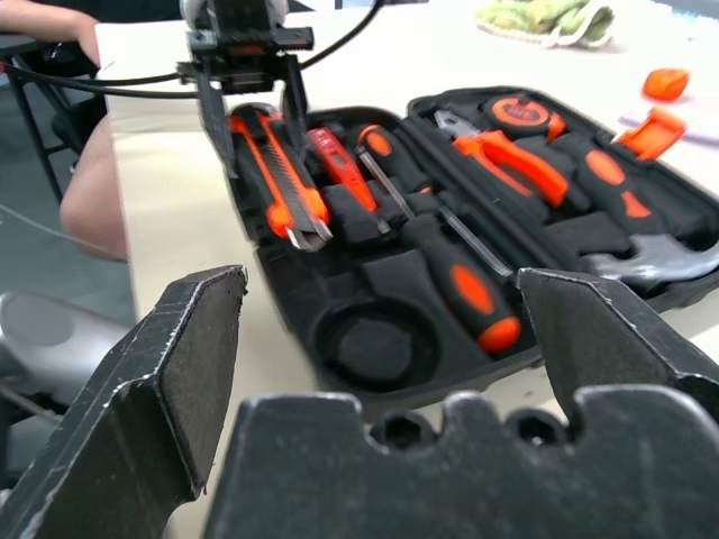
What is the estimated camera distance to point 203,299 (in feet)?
0.25

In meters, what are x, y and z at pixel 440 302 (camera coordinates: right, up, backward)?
(0.042, -0.017, -0.215)

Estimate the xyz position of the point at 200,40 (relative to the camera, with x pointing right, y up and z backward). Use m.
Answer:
(-0.083, 0.122, -0.238)

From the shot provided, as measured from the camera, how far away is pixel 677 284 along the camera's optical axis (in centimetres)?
23.5

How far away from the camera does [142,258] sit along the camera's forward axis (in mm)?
255

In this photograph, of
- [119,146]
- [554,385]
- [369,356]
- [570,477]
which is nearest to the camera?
[570,477]

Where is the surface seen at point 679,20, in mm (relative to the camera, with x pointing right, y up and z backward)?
(504, 381, -681)

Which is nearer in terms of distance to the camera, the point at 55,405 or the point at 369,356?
the point at 369,356

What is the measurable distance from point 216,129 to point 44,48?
0.95 m

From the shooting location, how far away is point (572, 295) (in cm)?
8.0

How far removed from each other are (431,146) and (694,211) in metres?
0.17

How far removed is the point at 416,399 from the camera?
181 mm

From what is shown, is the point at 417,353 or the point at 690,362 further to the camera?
the point at 417,353

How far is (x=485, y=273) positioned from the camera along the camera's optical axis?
0.23m

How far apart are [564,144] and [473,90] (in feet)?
0.33

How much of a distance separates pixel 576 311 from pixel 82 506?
0.08 m

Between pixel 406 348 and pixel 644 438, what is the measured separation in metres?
0.16

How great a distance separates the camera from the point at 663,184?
28.7cm

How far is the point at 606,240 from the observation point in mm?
252

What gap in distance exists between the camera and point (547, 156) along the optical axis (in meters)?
0.31

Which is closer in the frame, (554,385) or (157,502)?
(157,502)

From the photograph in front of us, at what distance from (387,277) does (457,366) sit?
5.9 centimetres

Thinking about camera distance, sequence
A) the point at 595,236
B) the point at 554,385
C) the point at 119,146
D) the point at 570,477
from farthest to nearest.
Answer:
the point at 119,146
the point at 595,236
the point at 554,385
the point at 570,477
